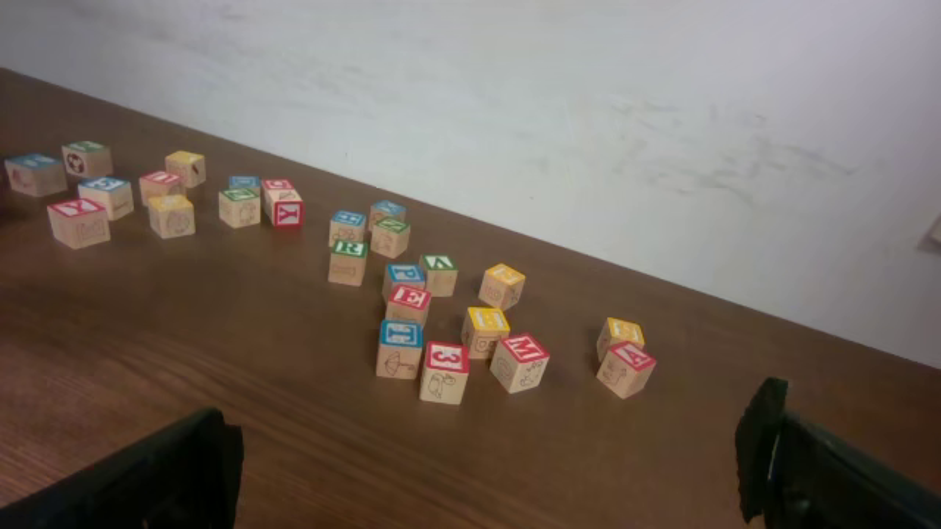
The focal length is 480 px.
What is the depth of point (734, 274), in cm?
58.3
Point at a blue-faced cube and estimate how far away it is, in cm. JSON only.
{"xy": [109, 191], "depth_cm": 44.4}
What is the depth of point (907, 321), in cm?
55.8
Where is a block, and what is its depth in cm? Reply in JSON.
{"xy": [446, 366], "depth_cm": 33.0}
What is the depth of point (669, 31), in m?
0.499
